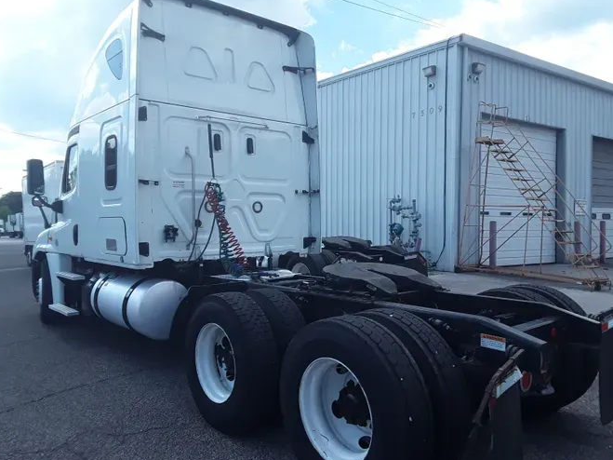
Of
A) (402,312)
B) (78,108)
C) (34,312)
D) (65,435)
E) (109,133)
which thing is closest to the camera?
(402,312)

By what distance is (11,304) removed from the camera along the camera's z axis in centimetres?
1050

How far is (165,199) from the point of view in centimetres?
582

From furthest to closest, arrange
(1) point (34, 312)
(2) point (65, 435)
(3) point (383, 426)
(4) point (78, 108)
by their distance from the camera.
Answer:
(1) point (34, 312) → (4) point (78, 108) → (2) point (65, 435) → (3) point (383, 426)

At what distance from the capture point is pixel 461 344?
11.2 ft

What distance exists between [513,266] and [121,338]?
10.3 meters

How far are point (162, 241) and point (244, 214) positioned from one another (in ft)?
3.49

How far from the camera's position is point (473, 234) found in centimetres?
1308

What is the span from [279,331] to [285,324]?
0.21ft

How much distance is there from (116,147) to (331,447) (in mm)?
4104

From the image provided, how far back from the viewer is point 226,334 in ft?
13.8

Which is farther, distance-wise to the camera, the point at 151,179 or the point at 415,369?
the point at 151,179

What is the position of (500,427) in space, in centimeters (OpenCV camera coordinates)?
(96, 98, 274)

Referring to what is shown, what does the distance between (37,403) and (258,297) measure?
2341 mm

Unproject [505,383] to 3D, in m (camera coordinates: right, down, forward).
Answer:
(1.00, 0.77, 2.78)

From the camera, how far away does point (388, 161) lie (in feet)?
46.9

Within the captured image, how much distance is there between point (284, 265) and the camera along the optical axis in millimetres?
6846

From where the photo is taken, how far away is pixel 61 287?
302 inches

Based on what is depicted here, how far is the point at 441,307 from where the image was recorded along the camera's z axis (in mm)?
4497

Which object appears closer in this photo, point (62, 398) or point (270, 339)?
point (270, 339)

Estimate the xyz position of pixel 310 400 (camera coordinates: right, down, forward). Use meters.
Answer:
(0.02, 1.09, 3.52)

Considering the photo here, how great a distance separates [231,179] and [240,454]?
3.34 metres

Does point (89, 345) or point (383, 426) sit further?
point (89, 345)
